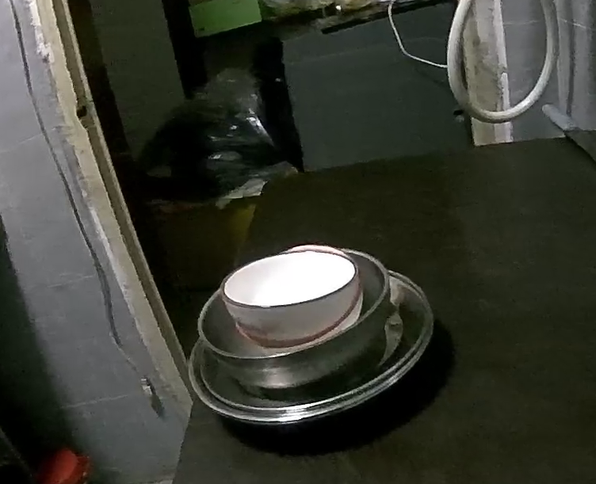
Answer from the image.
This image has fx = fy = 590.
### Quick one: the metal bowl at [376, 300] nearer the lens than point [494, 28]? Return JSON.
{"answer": true}

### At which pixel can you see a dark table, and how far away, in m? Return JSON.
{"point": [586, 367], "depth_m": 0.331}

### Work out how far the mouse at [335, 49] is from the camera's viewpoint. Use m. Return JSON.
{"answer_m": null}

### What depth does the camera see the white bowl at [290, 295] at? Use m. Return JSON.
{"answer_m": 0.351}

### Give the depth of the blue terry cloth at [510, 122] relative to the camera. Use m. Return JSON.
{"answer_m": null}

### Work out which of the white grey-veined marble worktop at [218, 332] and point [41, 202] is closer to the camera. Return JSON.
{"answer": null}

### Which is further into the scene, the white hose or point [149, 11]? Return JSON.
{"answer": "point [149, 11]"}

